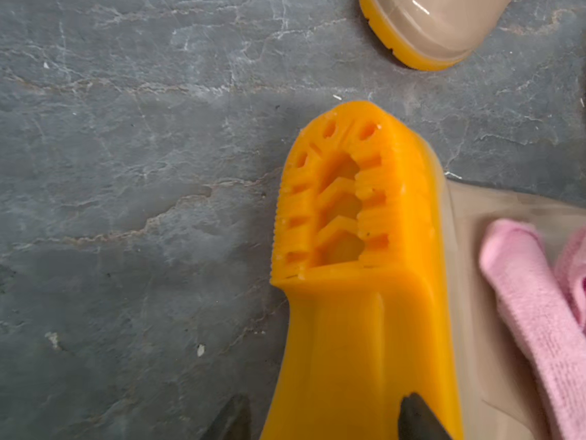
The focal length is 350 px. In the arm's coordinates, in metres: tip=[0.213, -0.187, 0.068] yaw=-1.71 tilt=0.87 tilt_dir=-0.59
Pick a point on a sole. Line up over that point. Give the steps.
Sole: pixel (363, 319)
Spot straight below the gripper: (260, 373)
Gap right in the picture ≈ 0.015 m
Gap up in the picture ≈ 0.021 m
Picture right, in the arm's axes = (cos(yaw), sin(yaw)) = (cos(-1.71), sin(-1.71)) = (-0.139, -0.990)
Picture up, in the arm's axes = (-sin(yaw), cos(yaw)) = (0.990, -0.139)
Move = gap right × picture right + gap up × picture up = 0.015 × (-0.139, -0.990) + 0.021 × (0.990, -0.139) = (0.019, -0.018) m
Goal = tip + move = (0.213, -0.187) + (0.019, -0.018) = (0.232, -0.205) m
Length of the move = √(0.019² + (-0.018)²) = 0.026 m
Lined up before moving (within 0.02 m)? 0.026 ≥ 0.02, so no
